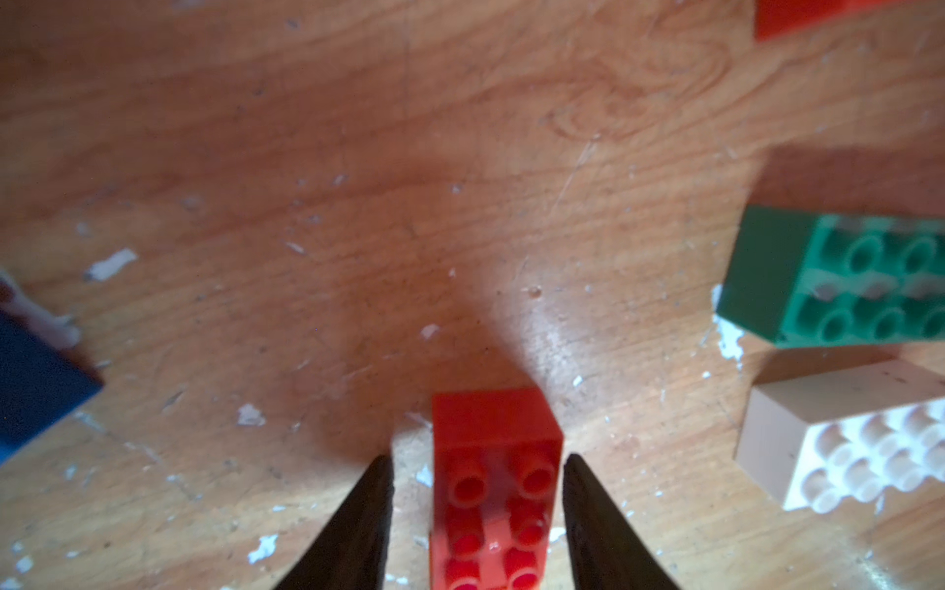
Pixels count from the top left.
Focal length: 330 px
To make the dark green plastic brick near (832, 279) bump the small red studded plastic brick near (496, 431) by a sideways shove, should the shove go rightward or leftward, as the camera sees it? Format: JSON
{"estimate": "leftward"}

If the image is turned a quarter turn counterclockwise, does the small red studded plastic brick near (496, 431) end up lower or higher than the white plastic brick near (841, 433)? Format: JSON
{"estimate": "lower"}

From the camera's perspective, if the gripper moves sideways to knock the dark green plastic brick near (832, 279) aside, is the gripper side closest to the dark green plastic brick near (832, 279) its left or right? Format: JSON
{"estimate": "right"}

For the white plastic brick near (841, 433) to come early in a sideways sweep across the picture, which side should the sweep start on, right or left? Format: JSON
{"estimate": "right"}

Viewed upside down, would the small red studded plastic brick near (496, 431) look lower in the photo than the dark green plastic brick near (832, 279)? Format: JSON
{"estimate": "no"}

